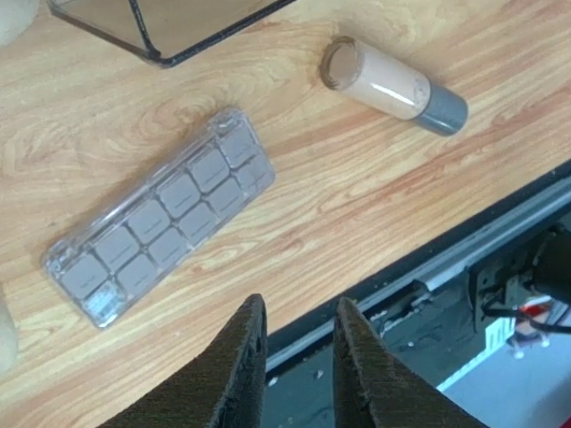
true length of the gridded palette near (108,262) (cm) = 13
